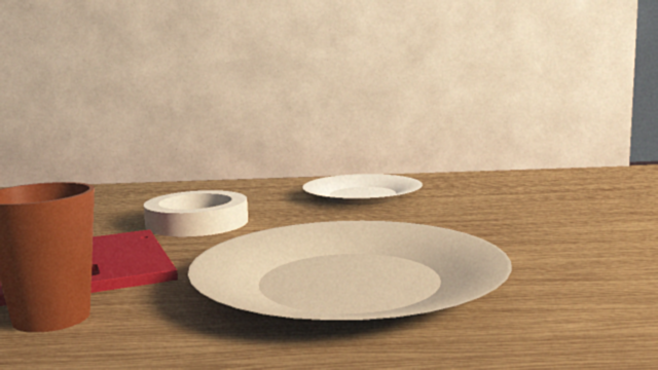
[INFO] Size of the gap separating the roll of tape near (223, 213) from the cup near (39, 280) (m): 0.185
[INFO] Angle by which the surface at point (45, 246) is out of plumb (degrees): 7
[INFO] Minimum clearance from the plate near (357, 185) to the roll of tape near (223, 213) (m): 0.084
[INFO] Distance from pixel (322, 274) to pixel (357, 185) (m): 0.346
